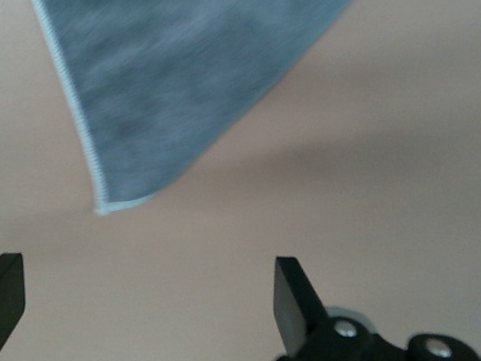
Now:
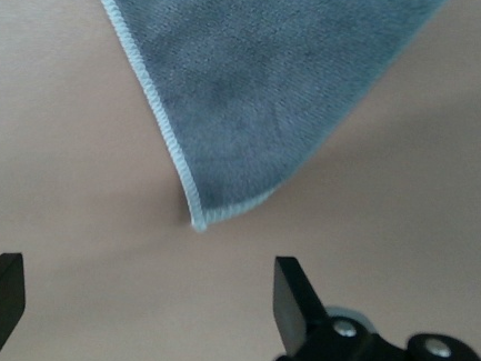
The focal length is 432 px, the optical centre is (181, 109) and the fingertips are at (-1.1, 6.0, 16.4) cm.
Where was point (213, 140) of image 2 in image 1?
[118, 159]
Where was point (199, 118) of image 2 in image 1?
[110, 144]
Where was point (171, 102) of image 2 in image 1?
[94, 132]
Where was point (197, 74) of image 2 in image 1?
[111, 117]
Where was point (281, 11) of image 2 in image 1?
[164, 87]
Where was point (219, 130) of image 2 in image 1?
[122, 153]
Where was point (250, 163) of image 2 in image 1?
[140, 176]
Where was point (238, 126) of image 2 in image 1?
[134, 152]
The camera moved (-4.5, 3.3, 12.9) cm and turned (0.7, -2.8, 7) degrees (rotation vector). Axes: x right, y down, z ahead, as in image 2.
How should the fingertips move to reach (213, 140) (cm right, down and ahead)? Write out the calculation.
Same point in image 1: (118, 159)
Lens distortion: small
Corrected for the turn = (118, 159) rotated by (-0.7, 2.8, -7) degrees = (146, 170)
Shift in x = 146 - 213 = -67 px
Pixels from centre = 146 - 181 = -35 px
Depth = (focal length * move right - pixels from centre * move ahead) / shift = (432 * (-4.5) - (-35) * 12.9) / (-67) = (-1944 - (-451.5)) / (-67) = -1492.5 / (-67) = 22.3 cm
Right of the camera = (x - centre x) * depth / focal length = (213 - 181) * 22.3 / 432 = 1.7 cm
Down from the camera = (y - centre y) * depth / focal length = (140 - 109) * 22.3 / 432 = 1.6 cm
Offset = (right, down, depth) - fingertips = (1.7, 1.6, 22.3) - (-1.1, 6.0, 16.4) = (2.8, -4.4, 5.9) cm
Is that point where the fingertips would close? no
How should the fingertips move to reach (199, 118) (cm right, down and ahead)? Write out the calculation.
Same point in image 1: (110, 144)
Lens distortion: small
Corrected for the turn = (110, 144) rotated by (-0.7, 2.8, -7) degrees = (136, 156)
Shift in x = 136 - 199 = -63 px
Pixels from centre = 136 - 181 = -45 px
Depth = (focal length * move right - pixels from centre * move ahead) / shift = (432 * (-4.5) - (-45) * 12.9) / (-63) = (-1944 - (-580.5)) / (-63) = -1363.5 / (-63) = 21.6 cm
Right of the camera = (x - centre x) * depth / focal length = (199 - 181) * 21.6 / 432 = 0.9 cm
Down from the camera = (y - centre y) * depth / focal length = (118 - 109) * 21.6 / 432 = 0.5 cm
Offset = (right, down, depth) - fingertips = (0.9, 0.5, 21.6) - (-1.1, 6.0, 16.4) = (2.0, -5.5, 5.2) cm
Is that point where the fingertips would close? no
